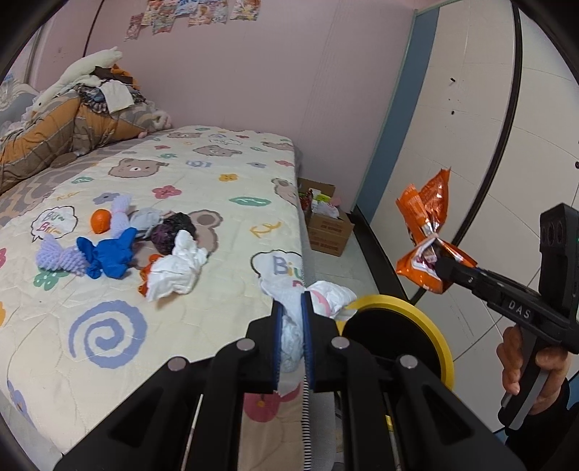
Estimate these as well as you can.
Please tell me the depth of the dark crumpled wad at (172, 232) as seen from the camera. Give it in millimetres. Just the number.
327
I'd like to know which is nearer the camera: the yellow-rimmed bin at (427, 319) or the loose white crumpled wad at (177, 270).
loose white crumpled wad
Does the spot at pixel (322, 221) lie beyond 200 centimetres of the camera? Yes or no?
No.
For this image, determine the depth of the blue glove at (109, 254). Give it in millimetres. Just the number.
261
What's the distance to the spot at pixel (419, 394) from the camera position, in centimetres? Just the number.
5.0
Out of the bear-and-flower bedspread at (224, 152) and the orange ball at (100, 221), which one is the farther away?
bear-and-flower bedspread
